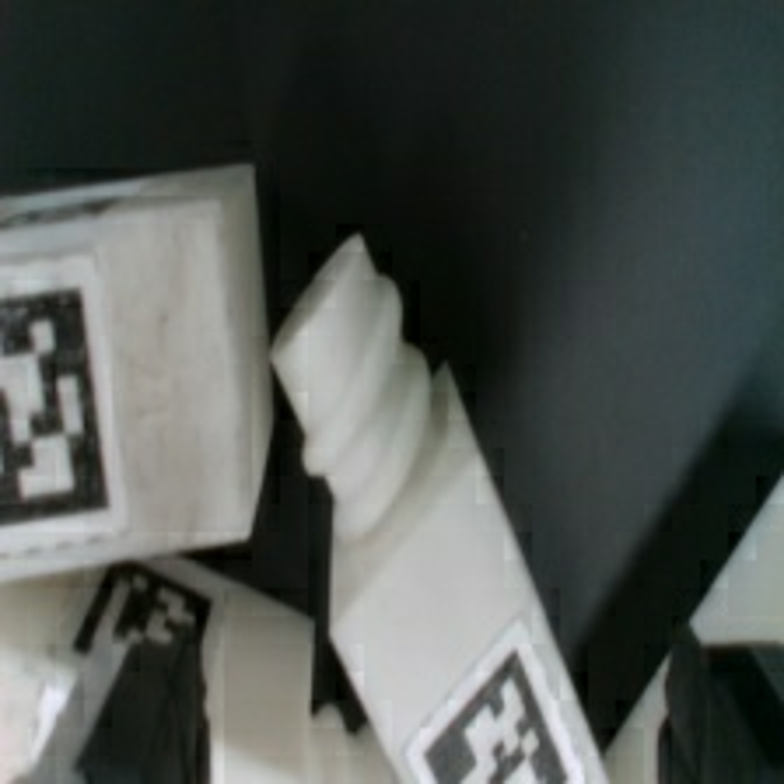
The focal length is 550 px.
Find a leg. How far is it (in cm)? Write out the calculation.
Location: (404, 491)
Opposite edges: (332, 567), (498, 502)
Size in pixels = √((498 - 332)² + (567 - 502)²) = 178 px
Physical size ≈ 3.0 cm
Distance from the camera = focal length · physical size / size in pixels = 550 · 3.0 / 178 = 9.3 cm
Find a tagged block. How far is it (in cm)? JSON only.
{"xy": [106, 351], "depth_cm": 8.2}
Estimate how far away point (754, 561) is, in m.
0.127
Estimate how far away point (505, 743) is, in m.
0.099
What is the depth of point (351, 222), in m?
0.112
